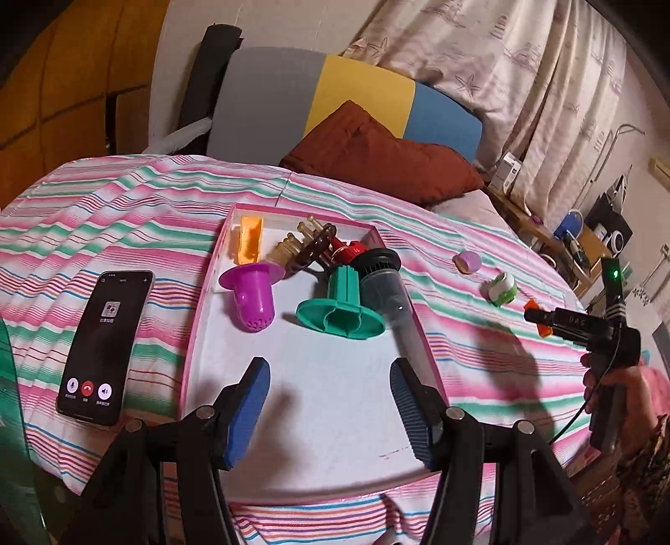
Query: So how far away from us is the orange block at pixel (249, 236) in this picture? Use a full sentence.
Result: The orange block at pixel (249, 236) sits 27.2 cm from the camera.
Query: Which is the closer of the two, the spot at pixel (418, 504) or the spot at pixel (458, 434)? Use a full sentence.
Result: Of the spot at pixel (418, 504) and the spot at pixel (458, 434), nearest the camera position is the spot at pixel (458, 434).
Query: Estimate depth: the pink-rimmed white tray at pixel (335, 410). Use a full sentence.
Result: The distance between the lens and the pink-rimmed white tray at pixel (335, 410) is 17.5 cm.
Query: Can the camera see the purple cup right now?
Result: Yes
Query: Is a black-capped grey cylinder in the frame?
Result: Yes
